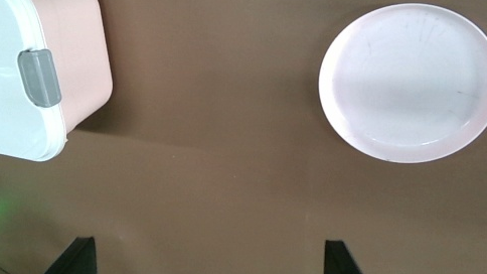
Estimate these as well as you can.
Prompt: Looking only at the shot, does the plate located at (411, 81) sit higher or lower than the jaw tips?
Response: Higher.

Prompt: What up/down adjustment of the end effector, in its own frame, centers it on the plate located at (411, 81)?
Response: Up 5.8 cm.

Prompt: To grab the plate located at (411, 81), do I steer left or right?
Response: Right.

